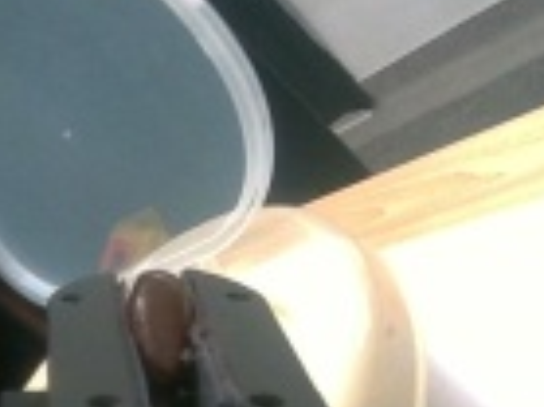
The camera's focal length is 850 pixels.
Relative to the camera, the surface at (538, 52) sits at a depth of 73 in.
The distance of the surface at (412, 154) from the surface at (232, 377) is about 72 in.
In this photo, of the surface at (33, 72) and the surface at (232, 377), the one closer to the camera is the surface at (232, 377).
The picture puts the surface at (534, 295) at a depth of 16 in.
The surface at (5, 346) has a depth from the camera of 55 in.
